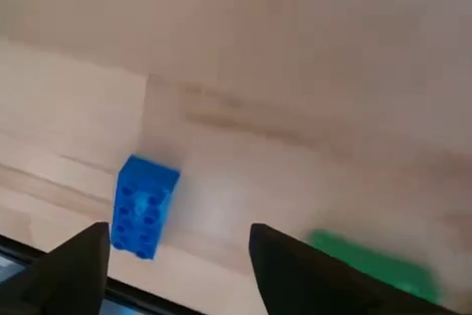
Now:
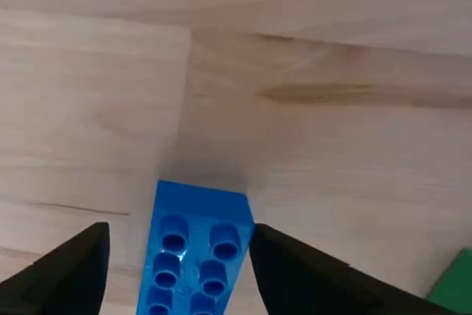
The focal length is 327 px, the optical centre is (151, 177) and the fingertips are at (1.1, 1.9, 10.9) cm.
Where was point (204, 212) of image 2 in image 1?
[145, 178]
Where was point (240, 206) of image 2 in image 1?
[169, 178]
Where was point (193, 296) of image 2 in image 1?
[138, 223]
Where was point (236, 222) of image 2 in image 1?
[163, 188]
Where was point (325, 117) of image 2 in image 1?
[222, 135]
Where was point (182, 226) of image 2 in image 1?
[130, 183]
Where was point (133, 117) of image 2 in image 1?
[116, 119]
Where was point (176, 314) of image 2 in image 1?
[130, 232]
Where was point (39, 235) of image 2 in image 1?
[63, 174]
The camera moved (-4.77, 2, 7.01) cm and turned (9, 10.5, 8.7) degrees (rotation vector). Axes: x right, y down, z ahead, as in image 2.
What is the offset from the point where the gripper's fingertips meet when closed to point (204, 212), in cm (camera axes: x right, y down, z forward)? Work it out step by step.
In image 1: (145, 178)
Lens distortion: small
Without the rotation = (145, 178) rotated by (-9, -10.5, -8.7) degrees = (88, 236)
Disparity in x = 88 - 204 = -116 px
Pixels from centre = 88 - 151 = -63 px
Depth = (focal length × move right - pixels from centre × move ahead) / disparity = (327 × (-4.77) - (-63) × 7.01) / (-116) = (-1559.79 - (-441.63)) / (-116) = -1118.16 / (-116) = 9.6 cm
Right of the camera = (x - centre x) × depth / focal length = (204 - 151) × 9.6 / 327 = 1.6 cm
Down from the camera = (y - centre y) × depth / focal length = (212 - 177) × 9.6 / 327 = 1.0 cm
Offset = (right, down, depth) - fingertips = (1.6, 1.0, 9.6) - (1.1, 1.9, 10.9) = (0.5, -0.9, -1.3) cm
Between the fingers? maybe
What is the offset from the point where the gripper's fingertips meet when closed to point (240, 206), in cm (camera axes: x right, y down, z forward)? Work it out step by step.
In image 1: (169, 178)
Lens distortion: small
Without the rotation = (169, 178) rotated by (-9, -10.5, -8.7) degrees = (113, 232)
Disparity in x = 113 - 240 = -127 px
Pixels from centre = 113 - 151 = -38 px
Depth = (focal length × move right - pixels from centre × move ahead) / disparity = (327 × (-4.77) - (-38) × 7.01) / (-127) = (-1559.79 - (-266.38)) / (-127) = -1293.41 / (-127) = 10.2 cm
Right of the camera = (x - centre x) × depth / focal length = (240 - 151) × 10.2 / 327 = 2.8 cm
Down from the camera = (y - centre y) × depth / focal length = (206 - 177) × 10.2 / 327 = 0.9 cm
Offset = (right, down, depth) - fingertips = (2.8, 0.9, 10.2) - (1.1, 1.9, 10.9) = (1.7, -1.0, -0.7) cm
Between the fingers? maybe
